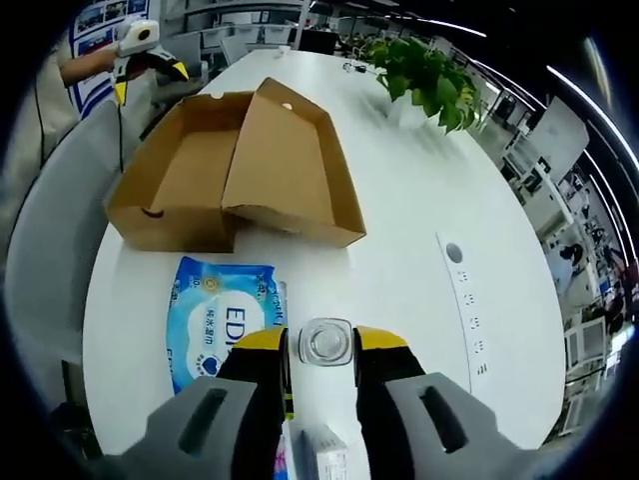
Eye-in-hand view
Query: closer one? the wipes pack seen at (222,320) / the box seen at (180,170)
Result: the wipes pack
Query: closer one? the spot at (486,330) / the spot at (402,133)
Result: the spot at (486,330)
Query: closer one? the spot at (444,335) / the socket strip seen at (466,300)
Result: the spot at (444,335)
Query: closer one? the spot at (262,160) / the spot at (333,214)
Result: the spot at (262,160)
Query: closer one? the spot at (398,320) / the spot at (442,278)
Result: the spot at (398,320)
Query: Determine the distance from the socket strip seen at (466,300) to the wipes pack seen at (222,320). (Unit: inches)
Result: 13.6 inches
